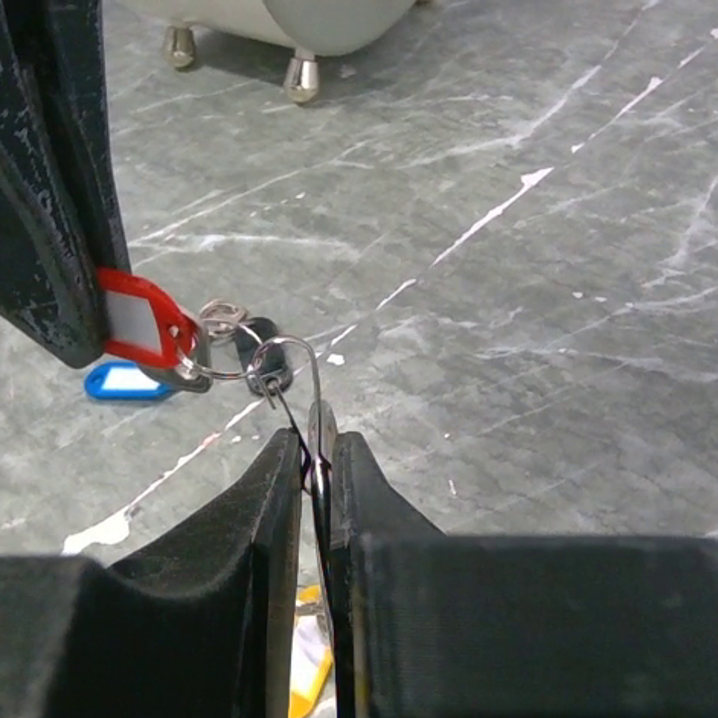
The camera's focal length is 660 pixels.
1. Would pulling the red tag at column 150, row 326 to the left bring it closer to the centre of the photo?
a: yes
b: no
b
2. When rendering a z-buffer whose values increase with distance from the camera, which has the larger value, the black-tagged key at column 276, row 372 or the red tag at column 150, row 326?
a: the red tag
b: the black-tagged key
b
